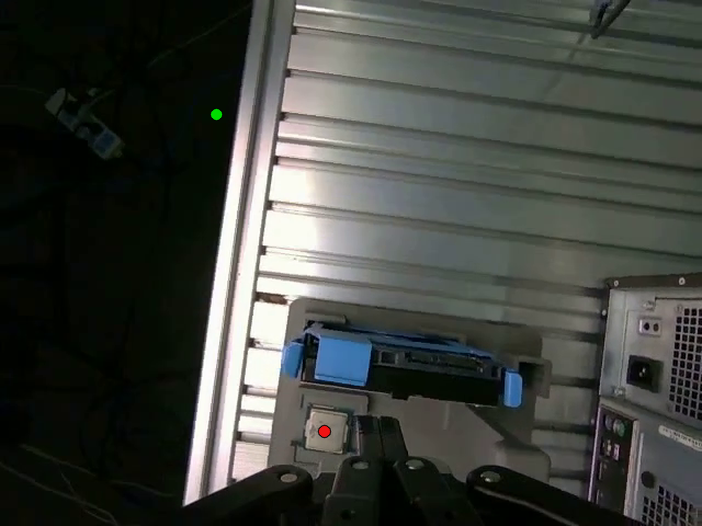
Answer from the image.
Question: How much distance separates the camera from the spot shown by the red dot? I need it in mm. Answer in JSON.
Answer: {"result_mm": 347}

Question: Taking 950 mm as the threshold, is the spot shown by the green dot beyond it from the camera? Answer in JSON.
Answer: {"result": true}

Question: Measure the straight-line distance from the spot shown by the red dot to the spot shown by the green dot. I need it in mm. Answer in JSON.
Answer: {"result_mm": 1094}

